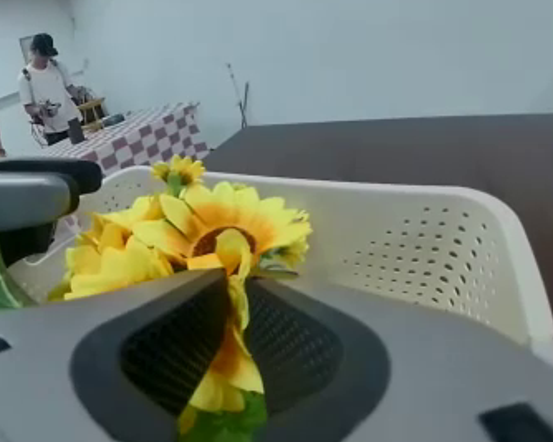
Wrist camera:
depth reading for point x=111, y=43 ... 2.11 m
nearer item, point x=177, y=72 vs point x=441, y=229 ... point x=441, y=229
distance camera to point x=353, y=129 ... 0.57 m
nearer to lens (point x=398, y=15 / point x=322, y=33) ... point x=398, y=15
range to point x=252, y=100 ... 1.90 m
